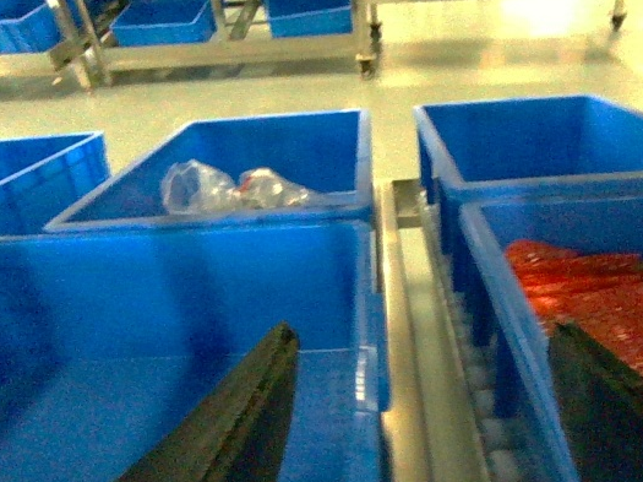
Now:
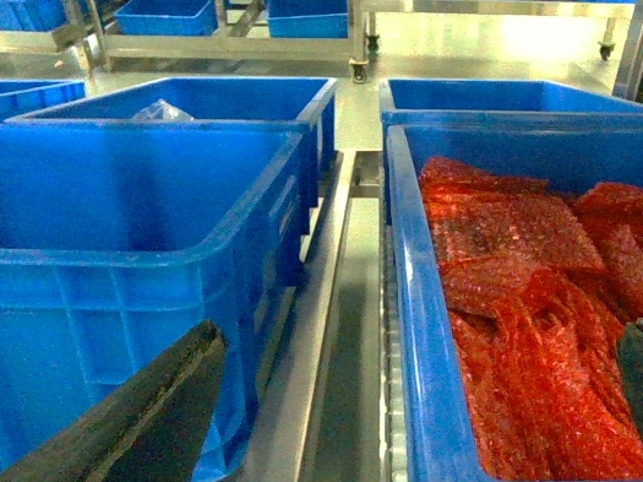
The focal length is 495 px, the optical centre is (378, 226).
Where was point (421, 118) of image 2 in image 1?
[497, 193]
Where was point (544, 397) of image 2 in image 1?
out of view
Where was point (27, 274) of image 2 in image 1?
out of view
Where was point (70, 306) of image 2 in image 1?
out of view
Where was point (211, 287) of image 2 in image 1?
out of view
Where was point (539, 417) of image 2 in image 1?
out of view
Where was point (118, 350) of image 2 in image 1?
out of view
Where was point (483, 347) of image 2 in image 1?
out of view
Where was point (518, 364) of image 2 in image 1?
out of view
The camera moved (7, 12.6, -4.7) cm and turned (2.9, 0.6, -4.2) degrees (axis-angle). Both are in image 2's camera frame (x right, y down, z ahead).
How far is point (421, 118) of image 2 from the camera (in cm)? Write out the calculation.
In image 1: (497, 193)
Lens distortion: small
Corrected for the turn = (497, 193) rotated by (-2.9, -0.6, 4.2) degrees = (493, 227)
Disparity in y = 227 − 118 = 109 px
Pixels from centre = 227 − 226 = 1 px
Depth = (focal length × move down − pixels from centre × move ahead) ÷ disparity = (495 × 12.6 − 1 × (-4.7)) ÷ 109 = (6237 − (-4.7)) ÷ 109 = 6241.7 ÷ 109 = 57.3 cm
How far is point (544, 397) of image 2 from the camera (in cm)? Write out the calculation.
In image 1: out of view, so can't triangulate
Estimated depth ≈ 27.0 cm
